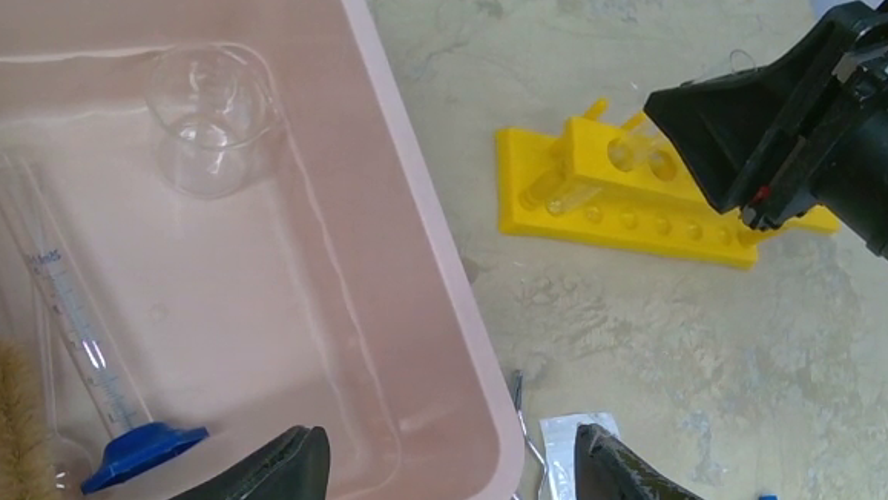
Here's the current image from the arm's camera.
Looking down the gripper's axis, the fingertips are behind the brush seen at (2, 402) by nine centimetres.
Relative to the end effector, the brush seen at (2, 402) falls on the left.
